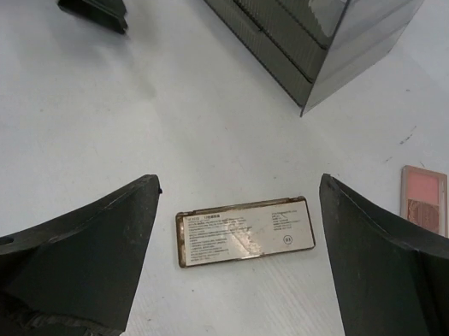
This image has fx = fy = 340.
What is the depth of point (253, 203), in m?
0.330
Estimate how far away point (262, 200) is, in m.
0.343
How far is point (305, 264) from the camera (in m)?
0.320
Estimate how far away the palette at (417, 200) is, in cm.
37.0
